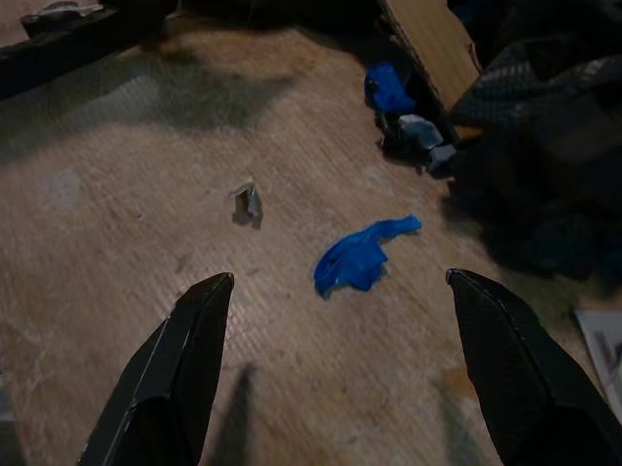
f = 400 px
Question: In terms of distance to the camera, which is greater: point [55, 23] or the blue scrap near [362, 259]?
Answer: My answer is point [55, 23].

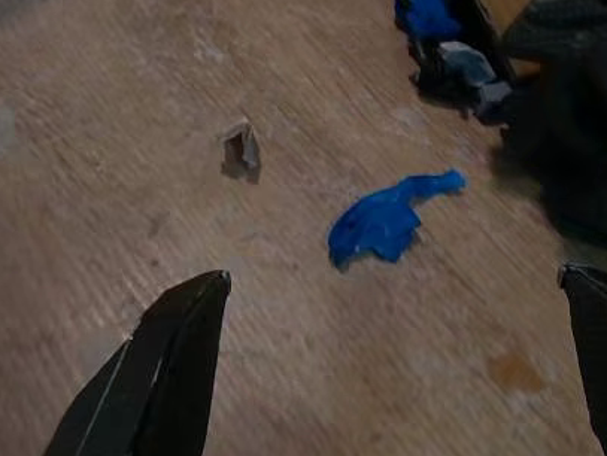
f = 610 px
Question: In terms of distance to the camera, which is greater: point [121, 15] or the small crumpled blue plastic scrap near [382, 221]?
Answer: My answer is point [121, 15].

